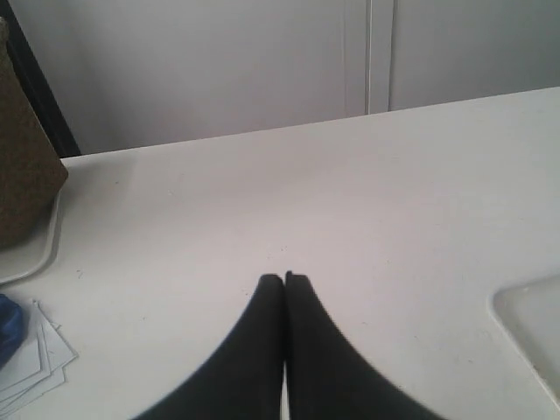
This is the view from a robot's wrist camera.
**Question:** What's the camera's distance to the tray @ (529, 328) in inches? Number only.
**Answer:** 15.7

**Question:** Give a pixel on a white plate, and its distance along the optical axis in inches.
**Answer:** (31, 259), 21.3 in

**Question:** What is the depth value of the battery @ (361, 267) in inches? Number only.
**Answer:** not in frame

